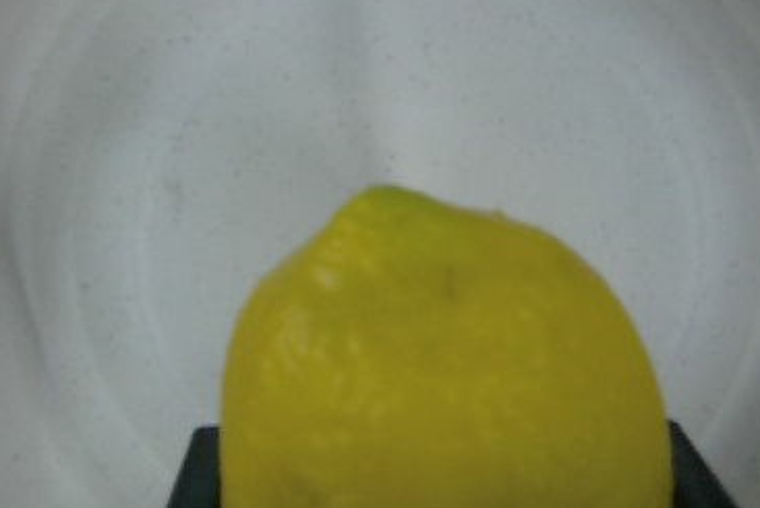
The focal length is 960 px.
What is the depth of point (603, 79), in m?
0.192
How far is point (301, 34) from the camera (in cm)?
19.2
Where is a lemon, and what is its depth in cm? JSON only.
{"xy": [448, 444], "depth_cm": 11.3}
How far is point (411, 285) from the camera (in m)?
0.124
